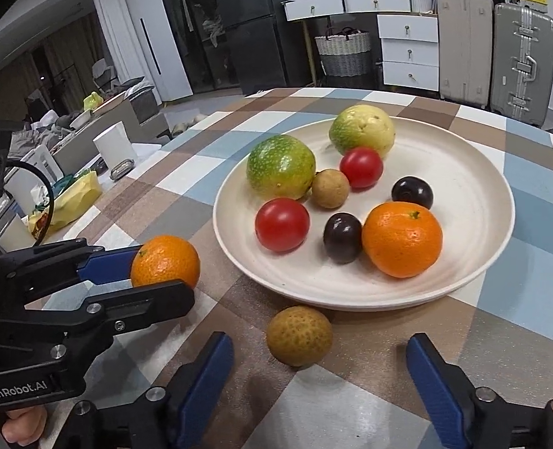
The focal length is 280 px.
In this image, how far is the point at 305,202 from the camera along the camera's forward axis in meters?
0.210

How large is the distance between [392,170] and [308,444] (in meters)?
0.206

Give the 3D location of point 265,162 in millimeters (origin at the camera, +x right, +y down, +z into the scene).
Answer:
(-8, -41, 185)

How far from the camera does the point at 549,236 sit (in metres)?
0.130

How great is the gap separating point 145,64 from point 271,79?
2.342 metres

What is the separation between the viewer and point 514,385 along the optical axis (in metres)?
0.079

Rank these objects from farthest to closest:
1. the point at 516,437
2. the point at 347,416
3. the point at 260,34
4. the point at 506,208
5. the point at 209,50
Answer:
the point at 209,50 > the point at 260,34 > the point at 506,208 > the point at 347,416 > the point at 516,437

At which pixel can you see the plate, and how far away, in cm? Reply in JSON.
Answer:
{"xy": [475, 171], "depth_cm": 17.6}

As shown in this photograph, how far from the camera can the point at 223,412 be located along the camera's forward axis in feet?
0.378

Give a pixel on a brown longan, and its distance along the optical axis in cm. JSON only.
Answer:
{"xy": [330, 189], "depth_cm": 18.4}

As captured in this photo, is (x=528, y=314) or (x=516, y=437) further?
(x=528, y=314)

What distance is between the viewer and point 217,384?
8.9cm

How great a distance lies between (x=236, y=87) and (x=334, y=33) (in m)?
1.422

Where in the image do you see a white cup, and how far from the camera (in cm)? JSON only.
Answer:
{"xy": [114, 143], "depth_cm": 67.6}

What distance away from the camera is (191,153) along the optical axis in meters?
0.365

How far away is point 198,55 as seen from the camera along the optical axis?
10.151ft

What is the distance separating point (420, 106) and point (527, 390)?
0.363 metres

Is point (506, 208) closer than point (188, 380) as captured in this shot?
No

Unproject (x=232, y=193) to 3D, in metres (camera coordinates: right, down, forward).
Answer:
(-0.034, -0.024, 0.212)

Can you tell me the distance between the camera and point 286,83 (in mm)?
2453
